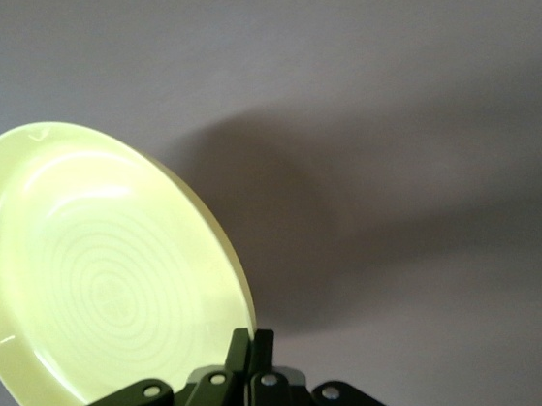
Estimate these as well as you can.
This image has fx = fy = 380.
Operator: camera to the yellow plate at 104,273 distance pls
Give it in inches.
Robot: 7.6 inches or so.
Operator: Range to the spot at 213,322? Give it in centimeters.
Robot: Close to 17.6 centimeters.
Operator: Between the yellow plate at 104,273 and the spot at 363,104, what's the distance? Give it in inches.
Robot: Best guess: 7.6 inches.
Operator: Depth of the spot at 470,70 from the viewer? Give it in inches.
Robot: 9.3 inches from the camera.
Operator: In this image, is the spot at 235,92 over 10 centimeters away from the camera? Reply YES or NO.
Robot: YES
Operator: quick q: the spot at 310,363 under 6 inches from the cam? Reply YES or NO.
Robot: NO
